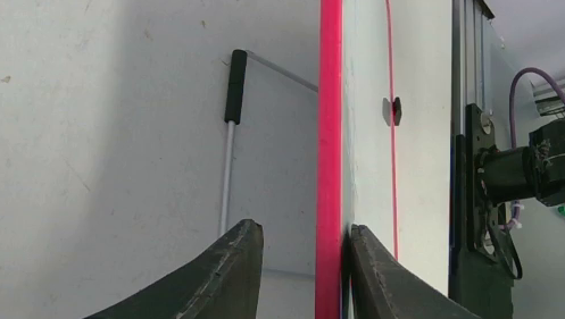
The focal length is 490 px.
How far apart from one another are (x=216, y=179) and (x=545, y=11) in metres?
0.672

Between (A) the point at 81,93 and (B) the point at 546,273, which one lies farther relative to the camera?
(B) the point at 546,273

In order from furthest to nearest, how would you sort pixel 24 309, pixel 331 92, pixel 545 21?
pixel 545 21
pixel 24 309
pixel 331 92

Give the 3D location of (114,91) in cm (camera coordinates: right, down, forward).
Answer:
(-9.1, -3.7, 27.5)

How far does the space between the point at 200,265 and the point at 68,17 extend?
0.686 feet

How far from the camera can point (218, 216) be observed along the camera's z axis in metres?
0.307

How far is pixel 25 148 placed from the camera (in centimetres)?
23.7

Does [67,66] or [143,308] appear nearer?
[143,308]

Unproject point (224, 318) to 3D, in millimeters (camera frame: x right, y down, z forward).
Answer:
(-11, 32, 98)

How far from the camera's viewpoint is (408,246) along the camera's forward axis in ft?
1.480

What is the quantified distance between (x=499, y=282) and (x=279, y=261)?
366 millimetres

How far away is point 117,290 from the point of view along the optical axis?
25.1 centimetres

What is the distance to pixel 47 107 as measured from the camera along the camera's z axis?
24.8 centimetres

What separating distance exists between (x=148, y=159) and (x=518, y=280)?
1.787ft

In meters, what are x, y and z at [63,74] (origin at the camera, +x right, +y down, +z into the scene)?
(-0.110, -0.043, 0.258)

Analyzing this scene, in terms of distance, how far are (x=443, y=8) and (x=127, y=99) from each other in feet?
1.597

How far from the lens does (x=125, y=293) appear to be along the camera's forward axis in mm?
254

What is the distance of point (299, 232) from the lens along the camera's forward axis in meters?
0.354

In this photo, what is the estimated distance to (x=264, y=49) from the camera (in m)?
0.370

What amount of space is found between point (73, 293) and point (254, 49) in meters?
0.206

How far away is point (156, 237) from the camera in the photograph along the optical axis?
273 mm

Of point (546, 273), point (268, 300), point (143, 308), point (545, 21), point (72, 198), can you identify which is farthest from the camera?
point (545, 21)

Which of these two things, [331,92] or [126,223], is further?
[126,223]
